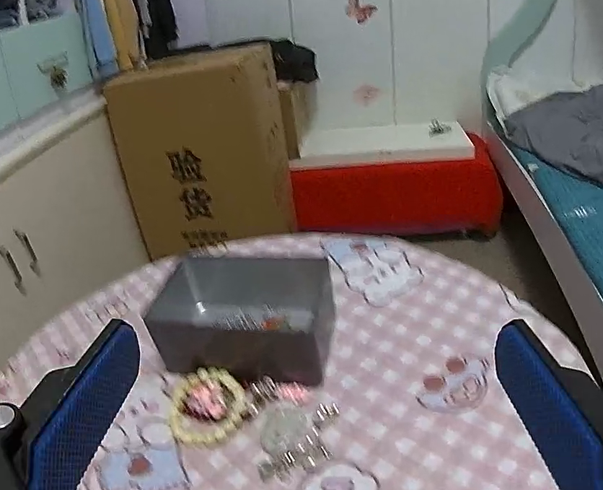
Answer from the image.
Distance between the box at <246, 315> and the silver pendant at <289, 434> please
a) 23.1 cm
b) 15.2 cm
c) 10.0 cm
b
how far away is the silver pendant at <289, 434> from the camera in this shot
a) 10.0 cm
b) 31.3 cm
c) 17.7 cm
b
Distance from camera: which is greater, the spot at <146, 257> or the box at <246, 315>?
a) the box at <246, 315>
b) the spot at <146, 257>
b
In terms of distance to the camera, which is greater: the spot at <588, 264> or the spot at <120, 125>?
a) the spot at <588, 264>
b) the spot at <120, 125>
b
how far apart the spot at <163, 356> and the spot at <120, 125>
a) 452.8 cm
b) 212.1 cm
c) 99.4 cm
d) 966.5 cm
c
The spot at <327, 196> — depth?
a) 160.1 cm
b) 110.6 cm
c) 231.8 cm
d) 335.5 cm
a
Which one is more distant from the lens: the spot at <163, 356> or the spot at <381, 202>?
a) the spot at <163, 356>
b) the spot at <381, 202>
b
